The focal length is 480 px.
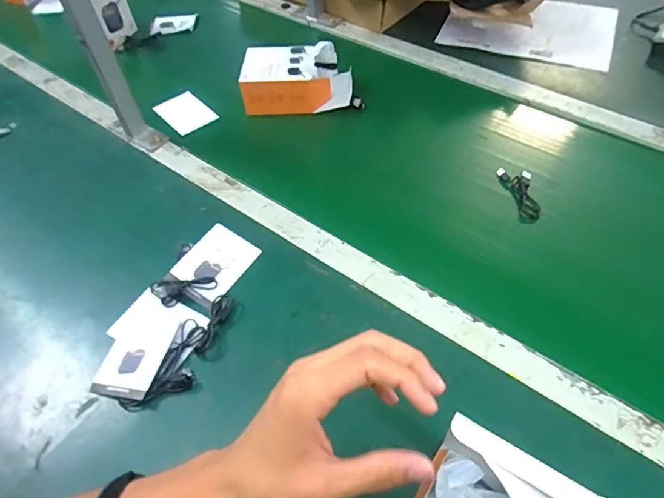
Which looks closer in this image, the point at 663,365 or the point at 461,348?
the point at 461,348

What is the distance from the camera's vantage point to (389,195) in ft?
2.738

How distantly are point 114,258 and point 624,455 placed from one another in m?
0.585

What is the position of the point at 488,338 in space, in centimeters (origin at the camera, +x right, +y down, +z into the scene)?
(16.7, 9.5, 50.8)

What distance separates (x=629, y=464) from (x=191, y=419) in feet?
1.375

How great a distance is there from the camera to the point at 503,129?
0.785 metres

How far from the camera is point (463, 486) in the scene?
1.042 ft

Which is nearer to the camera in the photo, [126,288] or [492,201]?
[126,288]

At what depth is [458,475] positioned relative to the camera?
1.044ft

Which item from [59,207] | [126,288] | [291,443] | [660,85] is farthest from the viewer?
[660,85]

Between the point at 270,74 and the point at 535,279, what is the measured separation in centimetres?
55.2

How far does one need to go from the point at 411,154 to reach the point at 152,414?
559mm

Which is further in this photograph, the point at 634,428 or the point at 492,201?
the point at 492,201

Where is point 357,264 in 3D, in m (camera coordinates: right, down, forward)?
(0.031, 0.019, 0.577)

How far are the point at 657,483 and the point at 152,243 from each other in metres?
0.586

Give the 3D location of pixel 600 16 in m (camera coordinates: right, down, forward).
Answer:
(0.487, -0.423, 0.866)

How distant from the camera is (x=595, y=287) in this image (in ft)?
2.554

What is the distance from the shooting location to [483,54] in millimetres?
834

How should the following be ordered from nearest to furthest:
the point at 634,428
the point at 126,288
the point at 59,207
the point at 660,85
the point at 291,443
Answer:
the point at 291,443
the point at 634,428
the point at 126,288
the point at 59,207
the point at 660,85

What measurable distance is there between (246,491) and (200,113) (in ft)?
2.200

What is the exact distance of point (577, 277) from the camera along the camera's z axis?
79.1cm

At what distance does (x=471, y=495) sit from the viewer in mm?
317

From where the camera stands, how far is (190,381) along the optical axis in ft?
1.586
